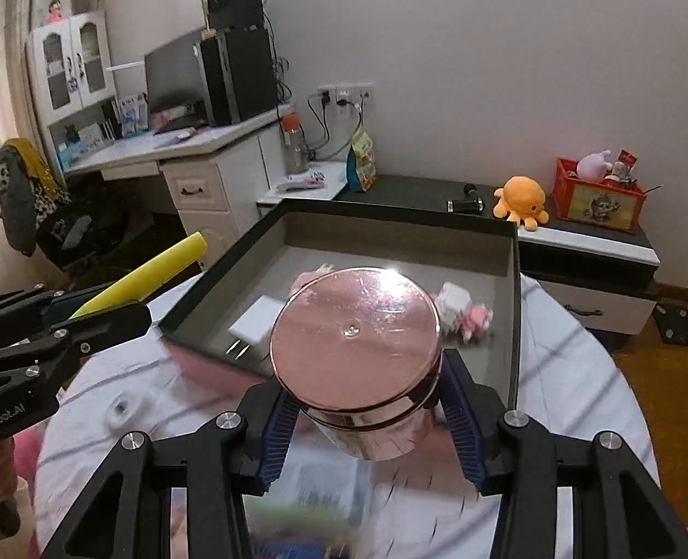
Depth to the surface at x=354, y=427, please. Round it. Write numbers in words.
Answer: eight centimetres
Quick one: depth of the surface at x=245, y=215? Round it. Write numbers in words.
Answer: one hundred eighteen centimetres
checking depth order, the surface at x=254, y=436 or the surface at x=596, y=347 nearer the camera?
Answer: the surface at x=254, y=436
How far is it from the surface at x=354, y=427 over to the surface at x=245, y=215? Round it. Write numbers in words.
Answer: one hundred nineteen centimetres
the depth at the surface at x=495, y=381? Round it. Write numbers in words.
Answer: twenty-three centimetres
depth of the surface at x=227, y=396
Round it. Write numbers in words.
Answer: twenty-six centimetres
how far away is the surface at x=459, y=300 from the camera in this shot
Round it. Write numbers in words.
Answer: twenty-seven centimetres
